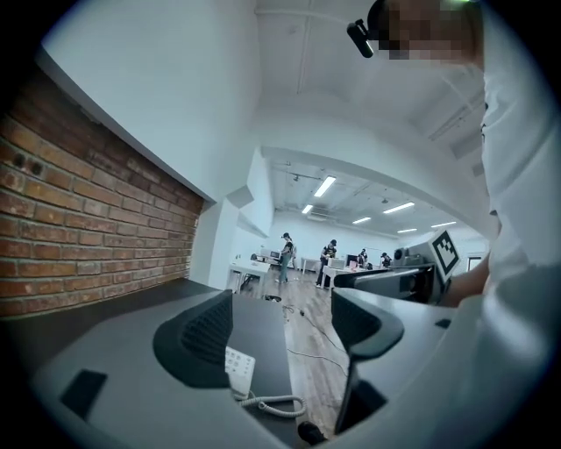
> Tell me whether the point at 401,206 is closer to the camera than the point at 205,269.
nope
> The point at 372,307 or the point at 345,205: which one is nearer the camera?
the point at 372,307
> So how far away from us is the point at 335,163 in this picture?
1.32 m
